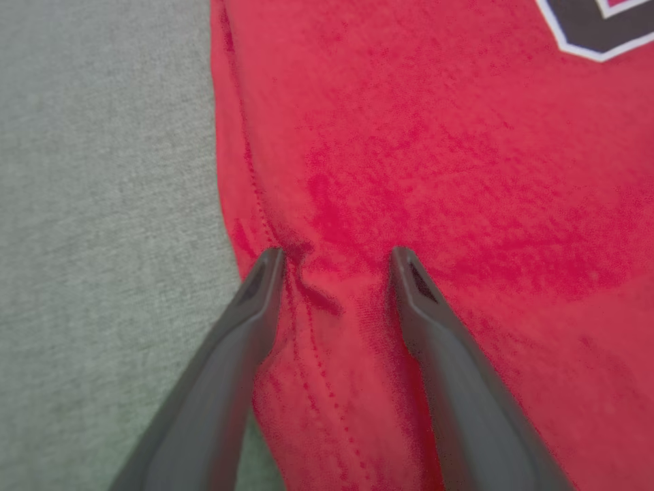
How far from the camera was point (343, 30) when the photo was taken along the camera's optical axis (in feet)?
0.41

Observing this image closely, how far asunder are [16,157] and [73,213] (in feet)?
0.13

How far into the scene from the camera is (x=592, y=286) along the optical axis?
0.09 metres

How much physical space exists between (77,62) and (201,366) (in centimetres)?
14.4

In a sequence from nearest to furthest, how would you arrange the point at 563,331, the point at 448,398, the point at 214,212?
the point at 448,398 → the point at 563,331 → the point at 214,212

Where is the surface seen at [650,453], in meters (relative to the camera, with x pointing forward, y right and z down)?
(0.071, 0.075, 0.049)

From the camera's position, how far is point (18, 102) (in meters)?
0.13

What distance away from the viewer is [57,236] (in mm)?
107

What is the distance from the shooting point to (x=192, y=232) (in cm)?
10.4

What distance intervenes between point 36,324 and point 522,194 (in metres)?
0.15

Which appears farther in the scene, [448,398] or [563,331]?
[563,331]

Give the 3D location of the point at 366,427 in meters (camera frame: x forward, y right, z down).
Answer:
(0.081, 0.010, 0.044)

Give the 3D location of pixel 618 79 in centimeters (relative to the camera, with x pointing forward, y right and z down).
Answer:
(10.5, 10.1, -5.7)

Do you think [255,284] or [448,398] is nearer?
[448,398]

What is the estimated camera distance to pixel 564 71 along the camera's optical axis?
0.11 m

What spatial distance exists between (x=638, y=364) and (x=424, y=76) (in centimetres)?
10.8

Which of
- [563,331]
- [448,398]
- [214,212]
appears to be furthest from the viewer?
[214,212]

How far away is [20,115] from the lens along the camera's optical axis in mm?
129

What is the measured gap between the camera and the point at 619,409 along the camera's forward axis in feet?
0.25

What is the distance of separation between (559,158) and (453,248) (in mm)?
47

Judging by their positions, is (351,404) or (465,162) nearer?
(351,404)

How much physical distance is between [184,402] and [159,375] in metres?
0.03

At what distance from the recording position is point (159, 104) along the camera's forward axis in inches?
4.85
